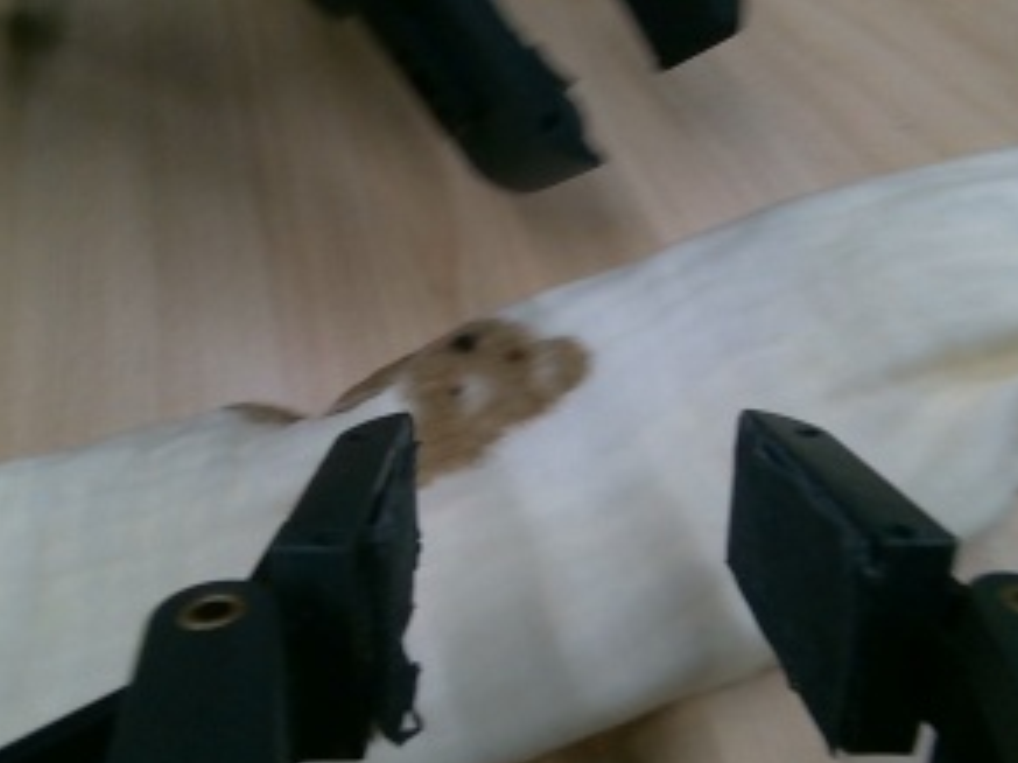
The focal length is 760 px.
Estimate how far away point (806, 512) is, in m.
0.075
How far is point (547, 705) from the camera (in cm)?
12.4
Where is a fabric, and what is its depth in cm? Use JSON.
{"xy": [981, 309], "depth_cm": 14.4}
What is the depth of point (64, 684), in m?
0.134
